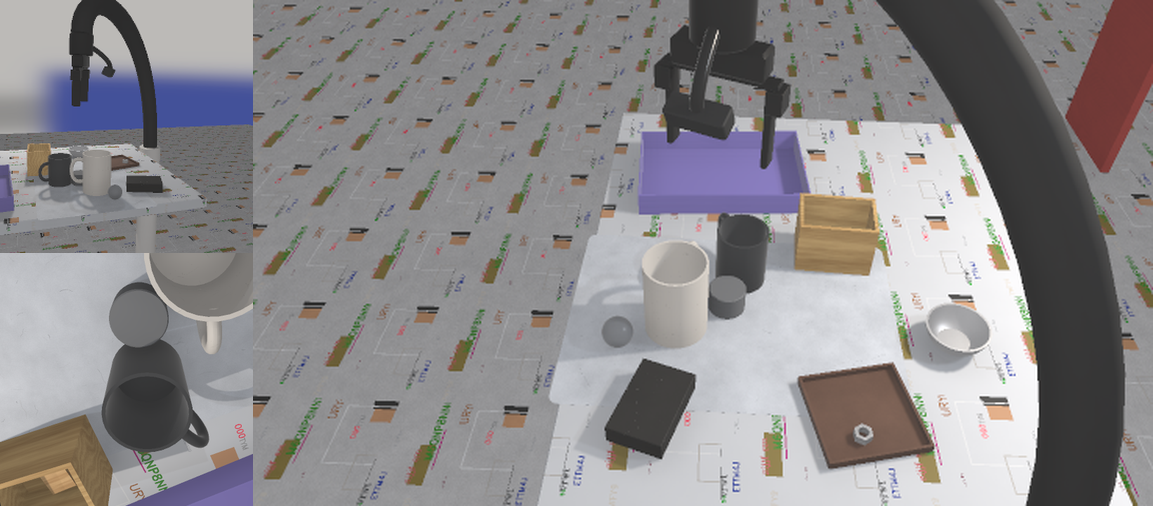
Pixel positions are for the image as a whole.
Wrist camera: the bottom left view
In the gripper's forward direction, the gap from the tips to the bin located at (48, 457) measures 18.6 centimeters.
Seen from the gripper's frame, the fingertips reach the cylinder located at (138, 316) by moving 1.8 centimeters left, 0.2 centimeters up and 21.1 centimeters forward.
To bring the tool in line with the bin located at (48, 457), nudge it left.
